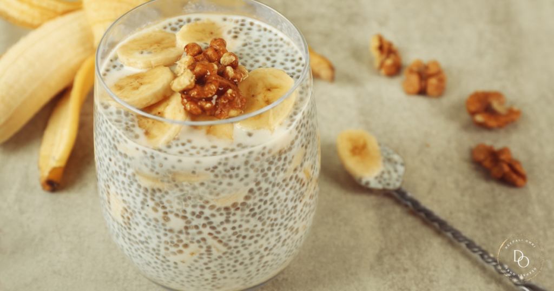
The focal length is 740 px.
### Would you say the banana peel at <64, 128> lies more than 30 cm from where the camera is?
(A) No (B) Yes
B

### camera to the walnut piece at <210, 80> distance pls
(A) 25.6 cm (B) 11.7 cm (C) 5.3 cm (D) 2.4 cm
A

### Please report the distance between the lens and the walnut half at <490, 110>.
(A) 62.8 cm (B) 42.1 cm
B

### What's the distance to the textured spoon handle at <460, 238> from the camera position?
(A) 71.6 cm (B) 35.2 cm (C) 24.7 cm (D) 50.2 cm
B

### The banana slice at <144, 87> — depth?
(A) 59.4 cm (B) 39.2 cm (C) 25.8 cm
C

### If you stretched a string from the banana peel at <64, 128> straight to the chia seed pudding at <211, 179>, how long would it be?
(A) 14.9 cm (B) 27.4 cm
A

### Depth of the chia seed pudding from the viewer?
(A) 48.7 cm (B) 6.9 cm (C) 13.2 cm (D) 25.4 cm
D

